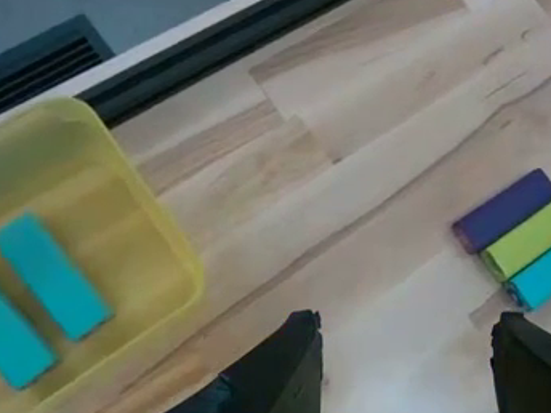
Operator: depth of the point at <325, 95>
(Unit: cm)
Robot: 36.2 centimetres
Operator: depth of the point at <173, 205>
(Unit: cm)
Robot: 33.8 centimetres
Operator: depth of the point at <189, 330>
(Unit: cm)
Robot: 31.6 centimetres
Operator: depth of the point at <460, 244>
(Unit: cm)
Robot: 33.4 centimetres
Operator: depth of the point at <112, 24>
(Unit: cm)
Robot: 132.2 centimetres
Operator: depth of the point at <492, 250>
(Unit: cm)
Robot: 31.9 centimetres
